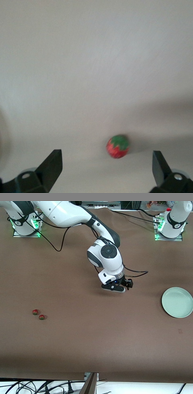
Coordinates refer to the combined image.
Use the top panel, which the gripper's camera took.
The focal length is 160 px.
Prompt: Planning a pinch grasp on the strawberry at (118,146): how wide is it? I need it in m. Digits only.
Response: 0.034

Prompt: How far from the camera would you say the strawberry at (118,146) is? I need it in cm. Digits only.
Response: 22.1

